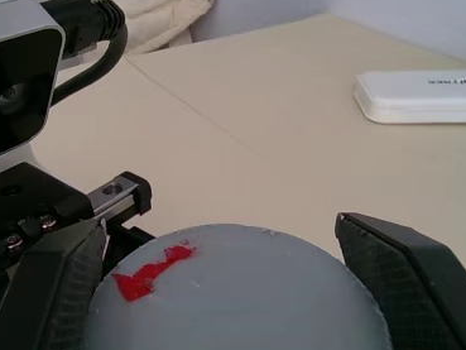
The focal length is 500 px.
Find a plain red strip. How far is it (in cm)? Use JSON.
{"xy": [137, 284], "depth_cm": 8.5}
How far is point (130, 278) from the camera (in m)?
0.086
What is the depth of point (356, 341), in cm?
7.3
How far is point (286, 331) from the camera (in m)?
0.075
